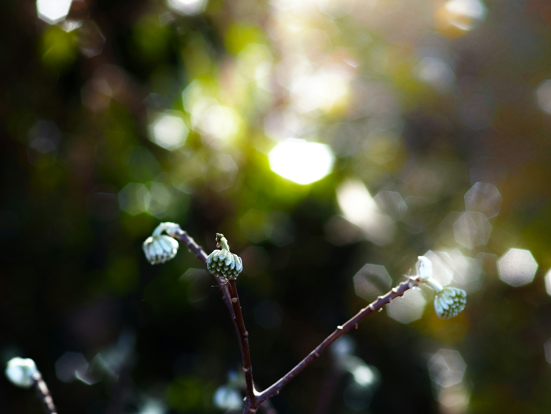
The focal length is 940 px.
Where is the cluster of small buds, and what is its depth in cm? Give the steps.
Location: (443, 294)
Edges: (416, 260), (458, 313)
Size in the image = √((458 - 416)² + (313 - 260)²) = 68 px
Actual size ≈ 4.0 cm
Depth = focal length · actual size / size in the image = 940 · 4.0 / 68 = 55.3 cm
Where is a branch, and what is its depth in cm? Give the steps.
Location: (332, 338)
Edges: (256, 403), (411, 277)
Size in the image = √((411 - 256)² + (403 - 277)²) = 200 px
Actual size ≈ 11.6 cm
Depth = focal length · actual size / size in the image = 940 · 11.6 / 200 = 54.5 cm
